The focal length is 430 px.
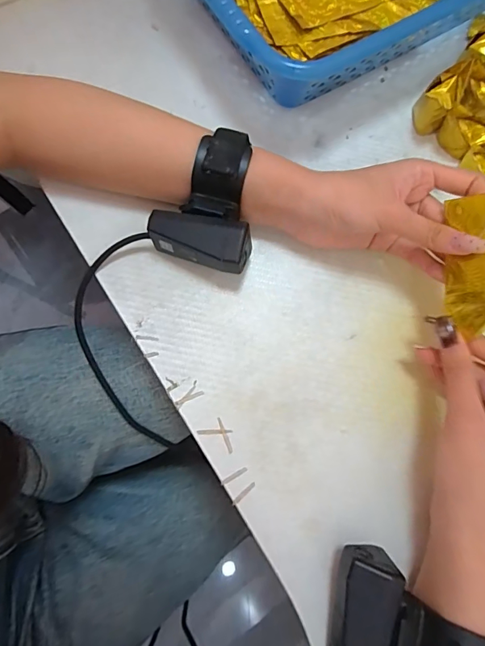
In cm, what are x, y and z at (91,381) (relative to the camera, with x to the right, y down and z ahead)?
(-12.9, 4.5, 39.9)

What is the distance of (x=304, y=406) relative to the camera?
312 millimetres

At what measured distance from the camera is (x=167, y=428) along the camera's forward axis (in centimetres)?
40.3

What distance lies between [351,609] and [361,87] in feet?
1.247

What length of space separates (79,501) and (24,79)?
16.81 inches

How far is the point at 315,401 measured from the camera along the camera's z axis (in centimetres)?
31.2

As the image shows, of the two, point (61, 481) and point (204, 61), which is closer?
point (204, 61)

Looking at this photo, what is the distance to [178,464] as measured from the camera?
54.9 centimetres

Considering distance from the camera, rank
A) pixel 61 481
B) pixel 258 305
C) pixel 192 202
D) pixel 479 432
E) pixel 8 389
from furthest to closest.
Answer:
pixel 61 481 → pixel 8 389 → pixel 258 305 → pixel 192 202 → pixel 479 432

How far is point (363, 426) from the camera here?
309mm

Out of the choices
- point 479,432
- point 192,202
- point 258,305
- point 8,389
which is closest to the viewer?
point 479,432

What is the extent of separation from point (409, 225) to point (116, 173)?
0.665 feet

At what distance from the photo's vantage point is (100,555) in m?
0.487

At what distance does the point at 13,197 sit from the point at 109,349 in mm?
626

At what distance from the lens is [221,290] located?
323 millimetres

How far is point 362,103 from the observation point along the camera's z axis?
347mm

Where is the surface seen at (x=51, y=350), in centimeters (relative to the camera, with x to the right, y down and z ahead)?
(-17.9, 2.0, 43.4)

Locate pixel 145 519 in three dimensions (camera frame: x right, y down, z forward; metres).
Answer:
(-0.099, 0.200, 0.508)

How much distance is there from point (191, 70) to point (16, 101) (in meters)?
0.149

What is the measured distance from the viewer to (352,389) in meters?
0.313

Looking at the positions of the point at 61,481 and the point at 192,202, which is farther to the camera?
the point at 61,481

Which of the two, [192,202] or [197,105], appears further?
[197,105]

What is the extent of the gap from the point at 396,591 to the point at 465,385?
11.7 cm
